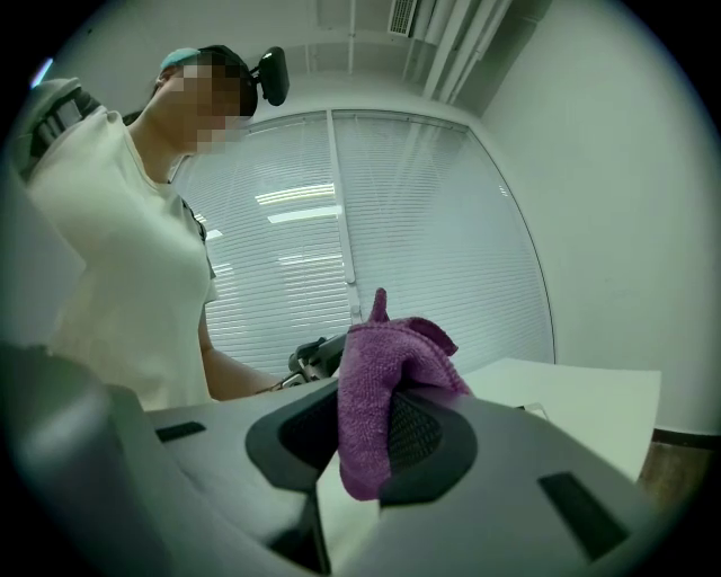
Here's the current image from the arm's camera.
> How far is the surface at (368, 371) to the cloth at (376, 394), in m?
~0.011 m.
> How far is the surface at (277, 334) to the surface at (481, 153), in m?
~1.653 m.
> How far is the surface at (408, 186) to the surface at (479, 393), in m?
~0.899 m.
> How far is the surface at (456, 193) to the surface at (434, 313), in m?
~0.662 m.
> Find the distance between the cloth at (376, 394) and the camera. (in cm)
~6.6 cm.
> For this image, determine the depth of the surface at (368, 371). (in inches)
~2.7 in.
